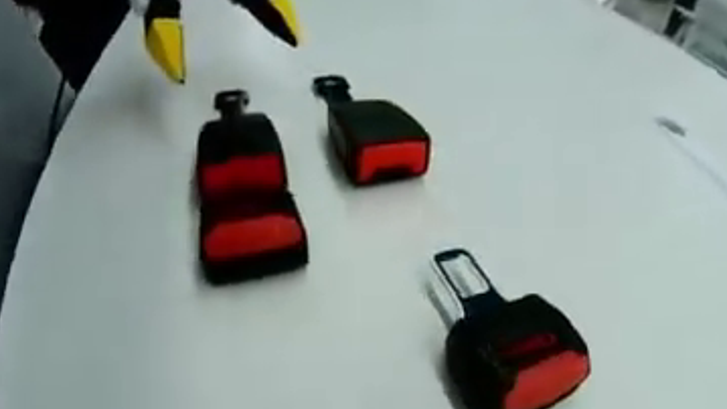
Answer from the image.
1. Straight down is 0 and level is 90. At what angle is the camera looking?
50°.
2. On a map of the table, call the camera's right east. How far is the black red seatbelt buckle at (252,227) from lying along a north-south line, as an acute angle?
21°.
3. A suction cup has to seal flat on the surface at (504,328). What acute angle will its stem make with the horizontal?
75°.
